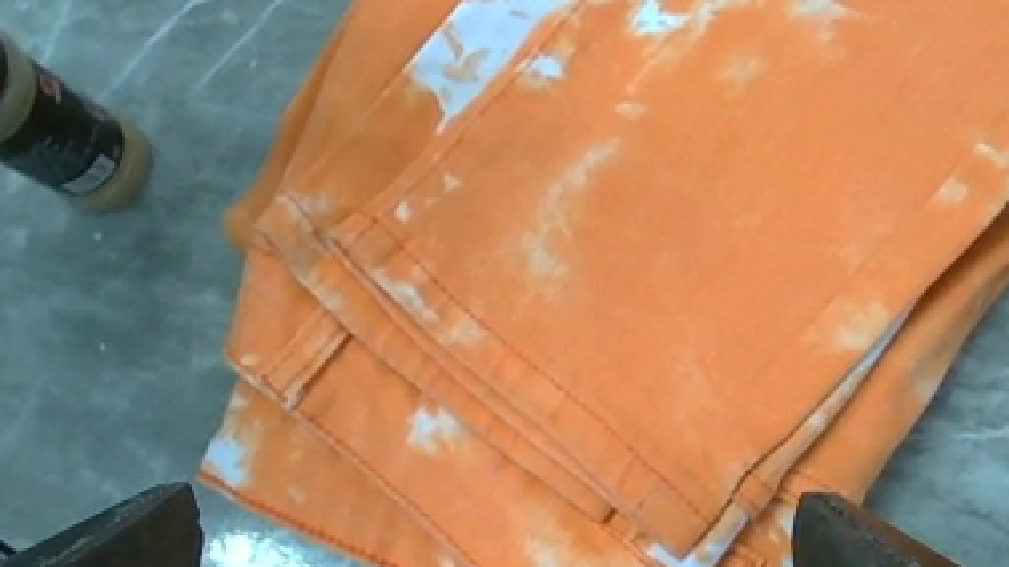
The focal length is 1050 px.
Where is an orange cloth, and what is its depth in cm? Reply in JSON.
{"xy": [709, 94], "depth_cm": 32.8}
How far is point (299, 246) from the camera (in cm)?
32.5
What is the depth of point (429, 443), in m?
0.330
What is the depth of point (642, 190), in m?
0.327
